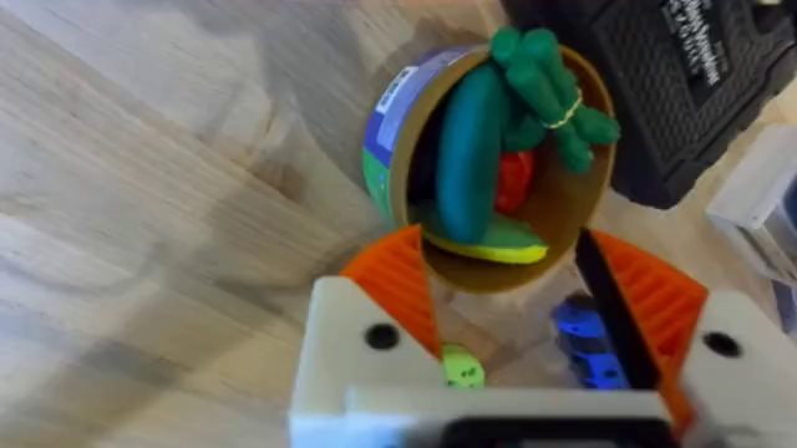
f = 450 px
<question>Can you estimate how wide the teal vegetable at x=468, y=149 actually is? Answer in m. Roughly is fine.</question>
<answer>Something like 0.03 metres.</answer>
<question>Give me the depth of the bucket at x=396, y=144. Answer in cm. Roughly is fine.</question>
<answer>Close to 22 centimetres.</answer>
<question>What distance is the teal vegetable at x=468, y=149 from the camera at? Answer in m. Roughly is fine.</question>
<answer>Around 0.22 metres.</answer>
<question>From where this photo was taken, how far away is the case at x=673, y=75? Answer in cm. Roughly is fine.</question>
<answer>Its depth is about 31 centimetres.</answer>
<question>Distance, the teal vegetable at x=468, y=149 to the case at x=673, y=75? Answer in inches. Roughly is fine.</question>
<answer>It's about 8 inches.</answer>
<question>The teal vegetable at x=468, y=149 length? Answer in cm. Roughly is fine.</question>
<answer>I'd guess 9 centimetres.</answer>
